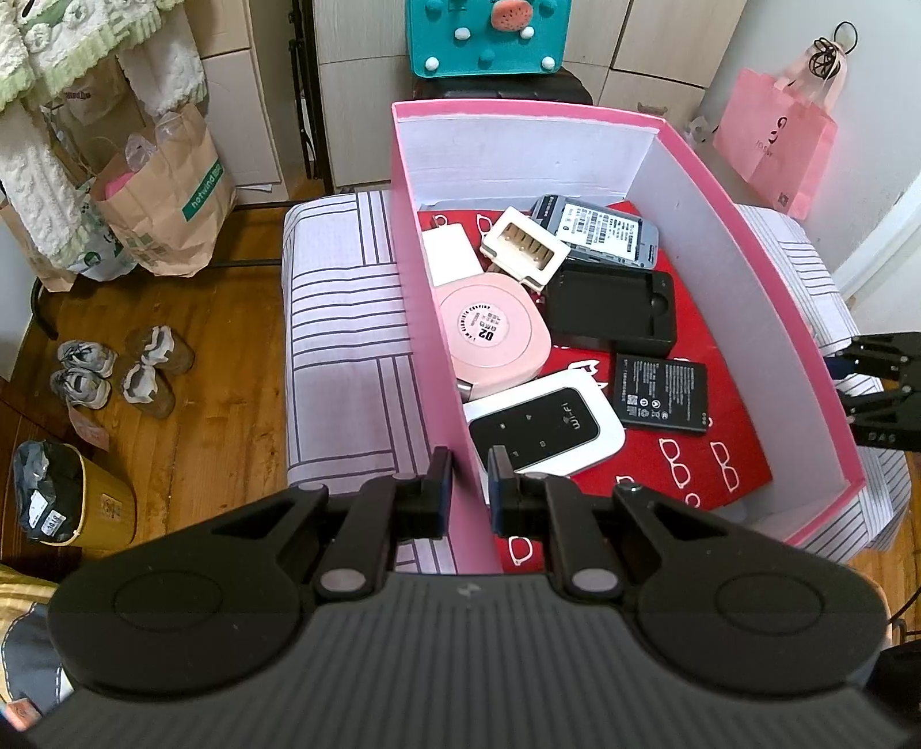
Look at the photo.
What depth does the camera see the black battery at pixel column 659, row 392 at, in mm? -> Looks like 246 mm.
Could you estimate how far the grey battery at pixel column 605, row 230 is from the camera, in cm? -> Its depth is about 30.2 cm.
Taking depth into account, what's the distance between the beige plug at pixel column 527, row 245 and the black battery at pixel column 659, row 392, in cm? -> It's about 12.9 cm.
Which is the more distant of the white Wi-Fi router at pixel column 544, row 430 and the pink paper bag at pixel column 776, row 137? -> The pink paper bag is the more distant one.
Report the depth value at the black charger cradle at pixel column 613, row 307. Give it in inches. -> Depth: 10.7 in.
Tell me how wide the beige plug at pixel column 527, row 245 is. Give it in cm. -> Looks like 5.2 cm.
